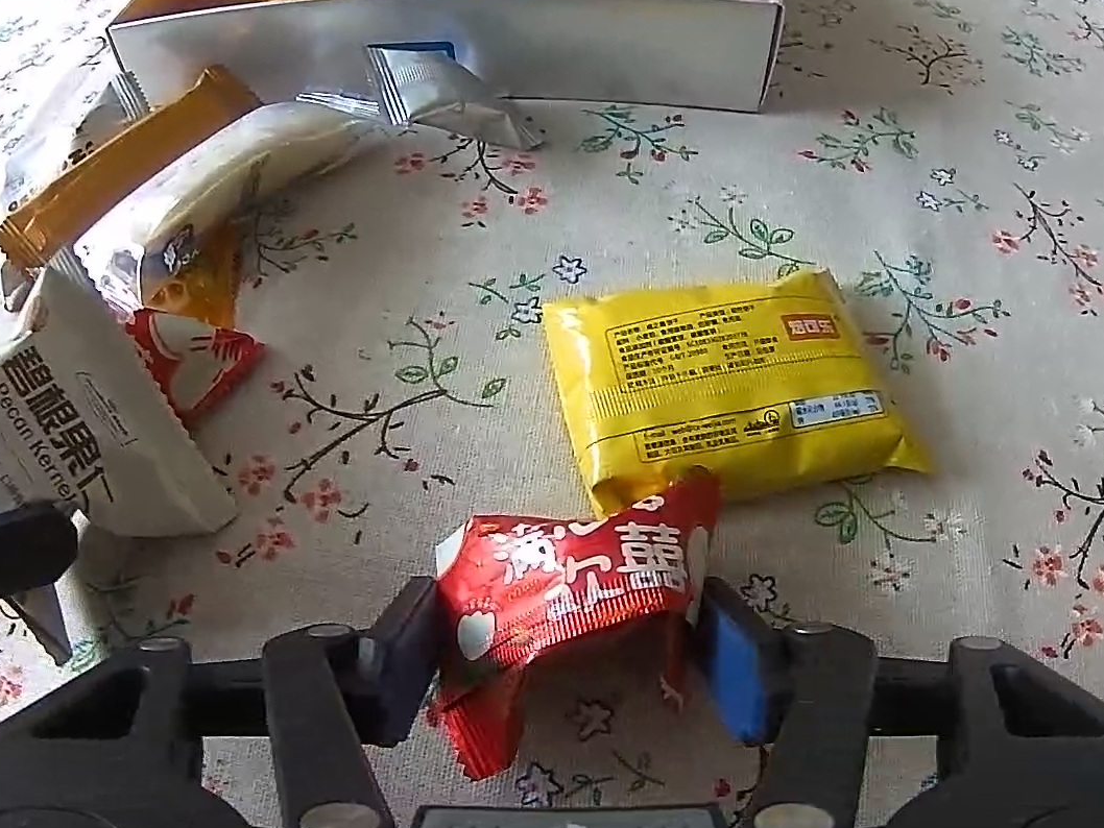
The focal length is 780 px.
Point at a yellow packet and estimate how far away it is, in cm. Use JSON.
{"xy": [726, 393], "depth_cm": 17.2}
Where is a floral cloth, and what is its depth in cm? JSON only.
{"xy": [1038, 173], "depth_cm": 25.0}
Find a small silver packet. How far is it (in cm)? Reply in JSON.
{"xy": [441, 95], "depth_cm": 22.2}
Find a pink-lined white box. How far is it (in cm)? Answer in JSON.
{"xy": [465, 43], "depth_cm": 24.5}
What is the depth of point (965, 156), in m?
0.253
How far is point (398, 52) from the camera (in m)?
0.228
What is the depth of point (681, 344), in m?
0.178
